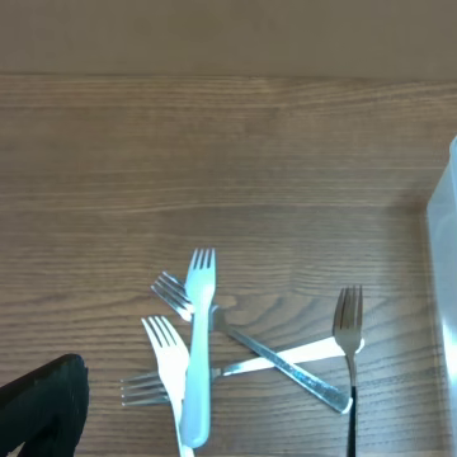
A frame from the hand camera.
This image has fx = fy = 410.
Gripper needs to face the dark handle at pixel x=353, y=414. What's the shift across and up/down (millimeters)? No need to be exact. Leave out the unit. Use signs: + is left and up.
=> (-49, -200)
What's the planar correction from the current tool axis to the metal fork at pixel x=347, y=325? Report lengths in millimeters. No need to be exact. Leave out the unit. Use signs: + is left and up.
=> (-48, -156)
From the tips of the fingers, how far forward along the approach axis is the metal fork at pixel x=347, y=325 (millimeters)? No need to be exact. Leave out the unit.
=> 209
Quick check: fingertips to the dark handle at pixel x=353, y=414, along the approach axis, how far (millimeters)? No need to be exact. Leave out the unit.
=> 155
